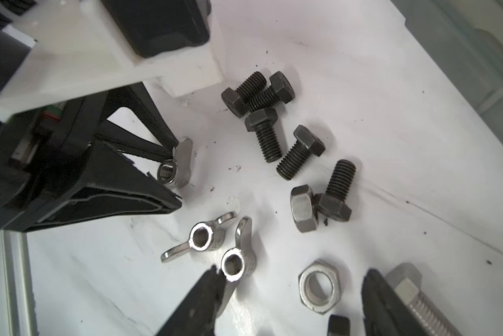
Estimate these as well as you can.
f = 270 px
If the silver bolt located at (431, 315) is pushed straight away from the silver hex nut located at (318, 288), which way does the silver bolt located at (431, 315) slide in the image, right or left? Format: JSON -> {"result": "right"}
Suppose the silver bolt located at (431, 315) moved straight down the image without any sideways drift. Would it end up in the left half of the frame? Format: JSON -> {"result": "no"}
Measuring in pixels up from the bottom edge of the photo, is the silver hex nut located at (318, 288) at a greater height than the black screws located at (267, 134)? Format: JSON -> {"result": "no"}
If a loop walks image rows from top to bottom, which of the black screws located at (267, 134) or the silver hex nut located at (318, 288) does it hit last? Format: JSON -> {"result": "the silver hex nut"}
